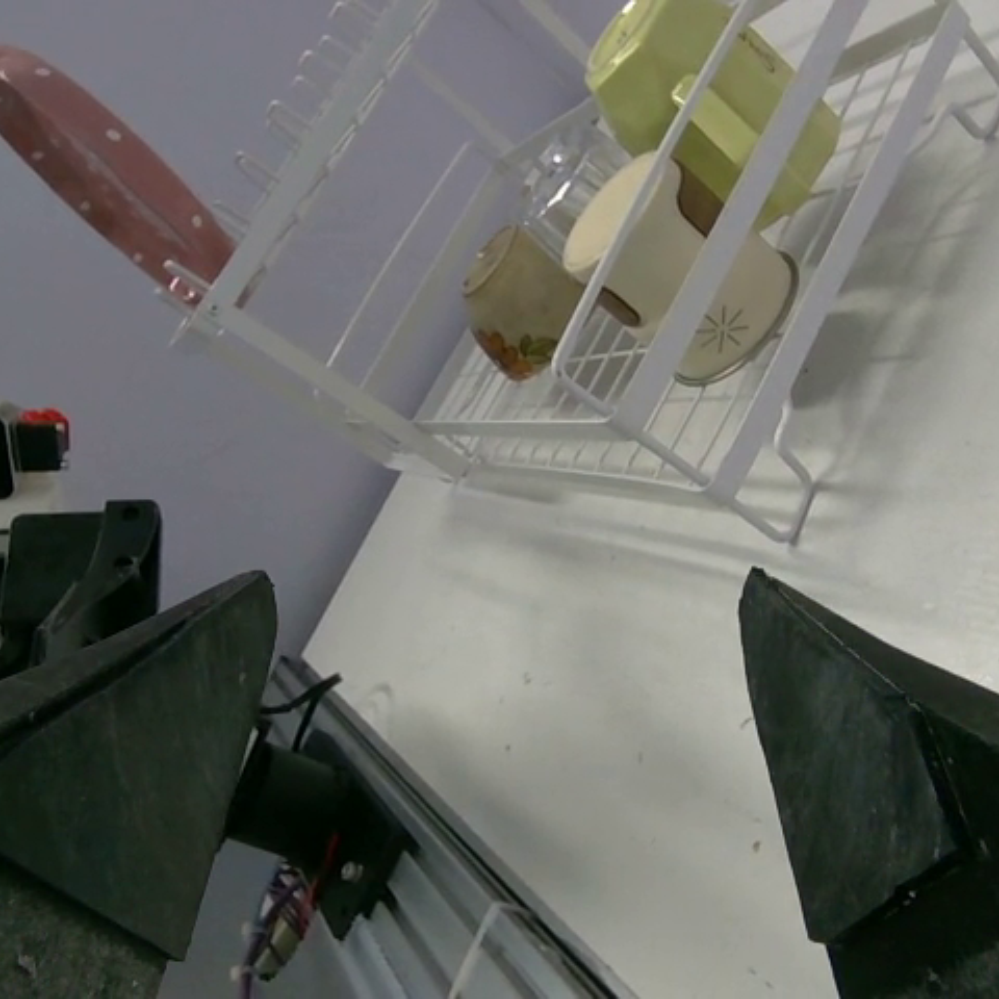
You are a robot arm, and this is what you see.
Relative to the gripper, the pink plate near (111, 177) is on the left.
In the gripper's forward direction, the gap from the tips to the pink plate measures 13.3 inches.
